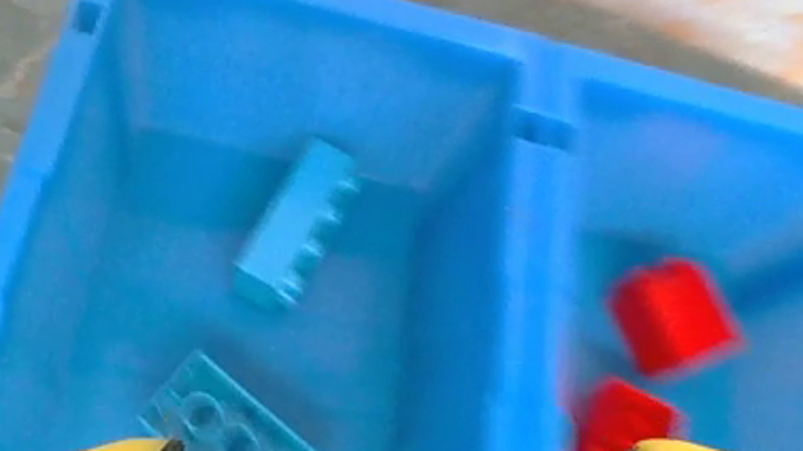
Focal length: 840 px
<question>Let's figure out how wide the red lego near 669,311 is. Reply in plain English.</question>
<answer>Side to side, the width of the red lego near 669,311 is about 1.7 inches.</answer>
